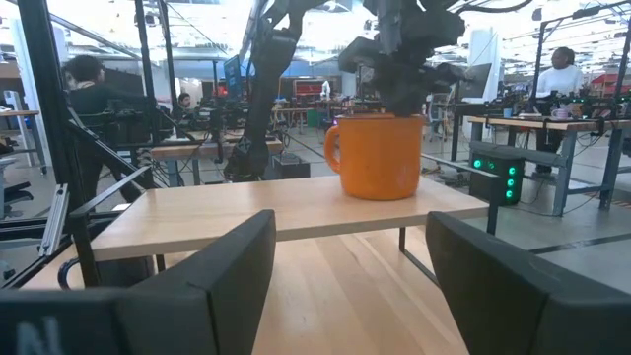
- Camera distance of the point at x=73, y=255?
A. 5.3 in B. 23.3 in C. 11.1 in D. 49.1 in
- B
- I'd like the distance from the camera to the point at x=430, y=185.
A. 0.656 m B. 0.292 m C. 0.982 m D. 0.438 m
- D
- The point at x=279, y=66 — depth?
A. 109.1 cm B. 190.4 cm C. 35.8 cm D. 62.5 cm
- D
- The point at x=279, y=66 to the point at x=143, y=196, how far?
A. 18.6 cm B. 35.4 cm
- B
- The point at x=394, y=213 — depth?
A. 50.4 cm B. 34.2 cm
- B
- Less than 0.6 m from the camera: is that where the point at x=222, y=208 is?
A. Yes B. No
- A
